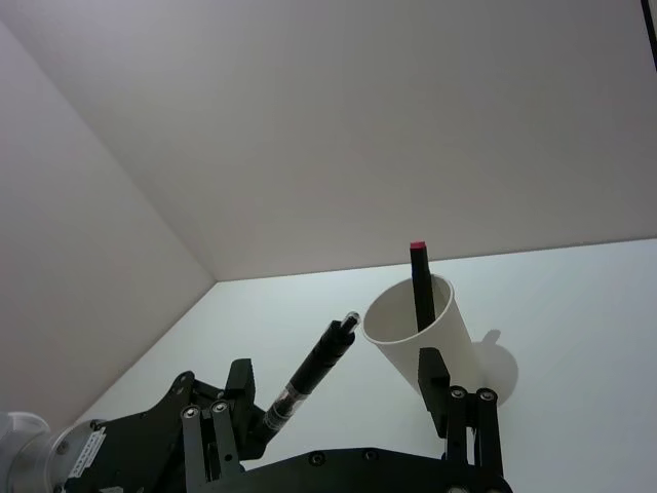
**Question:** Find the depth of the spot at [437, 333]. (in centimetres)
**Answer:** 32.9 centimetres

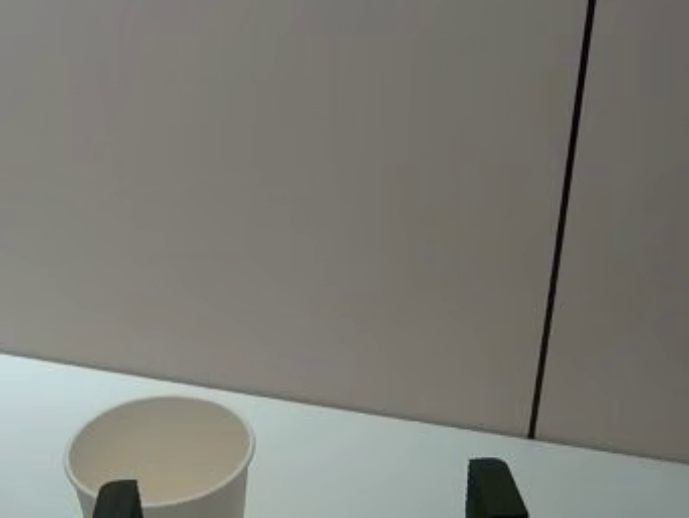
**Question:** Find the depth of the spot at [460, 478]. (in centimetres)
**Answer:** 53.6 centimetres

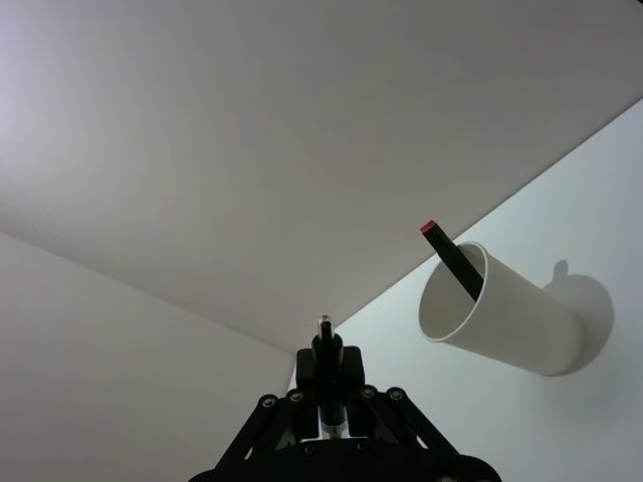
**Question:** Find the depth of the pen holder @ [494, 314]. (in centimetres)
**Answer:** 29.2 centimetres

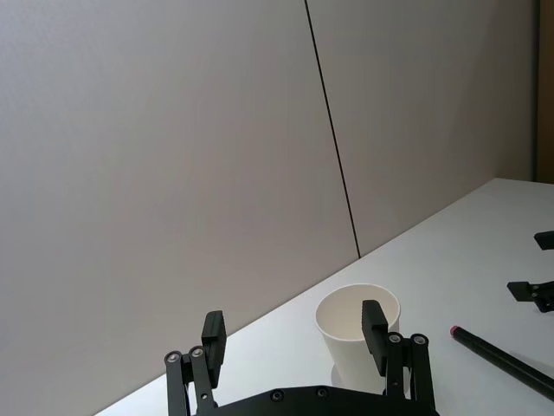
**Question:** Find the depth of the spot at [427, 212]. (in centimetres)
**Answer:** 71.3 centimetres

